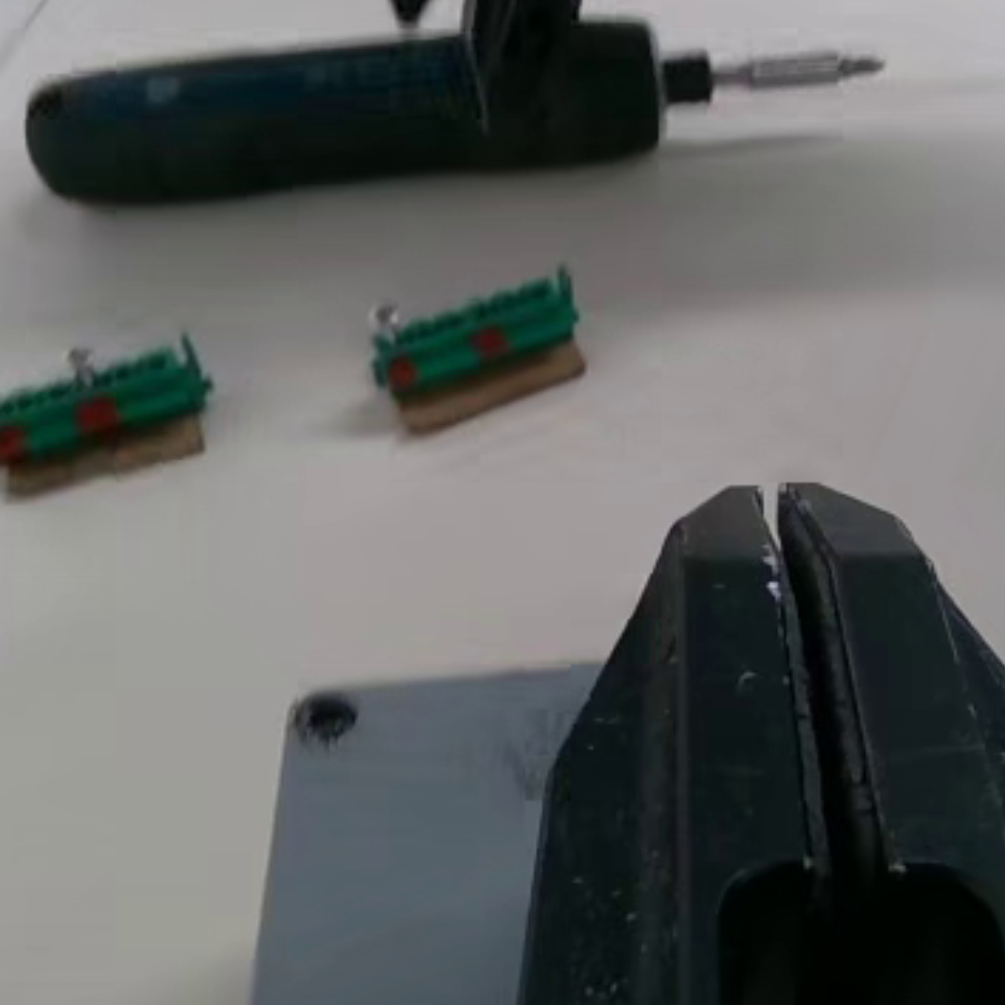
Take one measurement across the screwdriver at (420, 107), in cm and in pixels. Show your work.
True size ~ 24.8 cm
Edges: (30, 145), (880, 64)
Size in the image = sqrt((880 - 30)**2 + (145 - 64)**2) = 854 px
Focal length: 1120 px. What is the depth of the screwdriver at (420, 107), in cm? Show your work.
Depth = focal length * true size / size in the image = 1120 * 24.8 / 854 = 32.5 cm
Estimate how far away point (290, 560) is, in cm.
22.9
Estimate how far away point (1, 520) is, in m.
0.238
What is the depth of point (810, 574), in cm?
7.7
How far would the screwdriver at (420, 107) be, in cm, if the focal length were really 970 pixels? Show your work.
Depth = focal length * true size / size in the image = 970 * 24.8 / 854 = 28.2 cm
